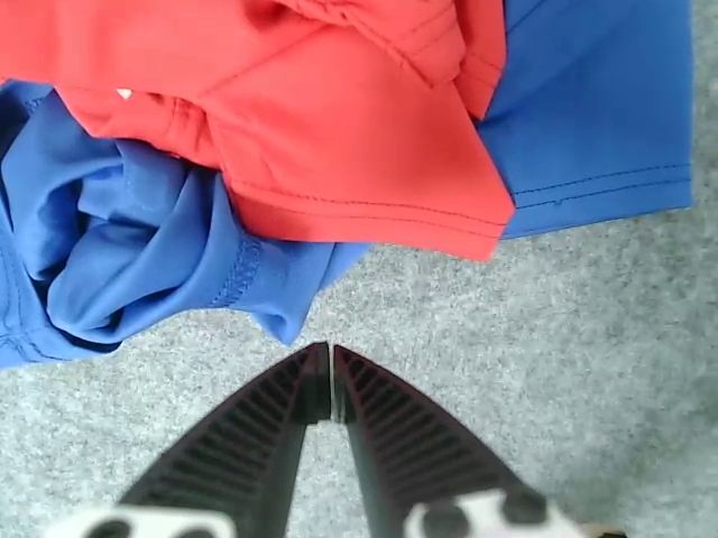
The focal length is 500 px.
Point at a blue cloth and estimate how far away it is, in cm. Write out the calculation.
Location: (585, 131)
Opposite edges: (485, 118), (690, 118)
Apparent span = 690 - 485 = 205 px
Actual span ~ 7.8 cm
Depth = focal length * actual span / apparent span = 500 * 7.8 / 205 = 19.0 cm
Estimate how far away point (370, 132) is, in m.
0.159
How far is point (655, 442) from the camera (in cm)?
23.7
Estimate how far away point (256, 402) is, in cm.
10.7
